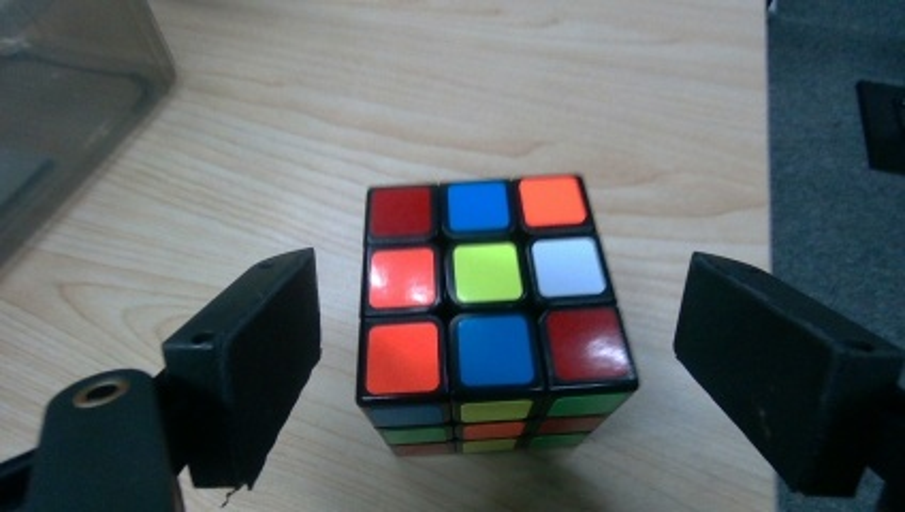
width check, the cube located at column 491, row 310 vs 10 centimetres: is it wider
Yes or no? No.
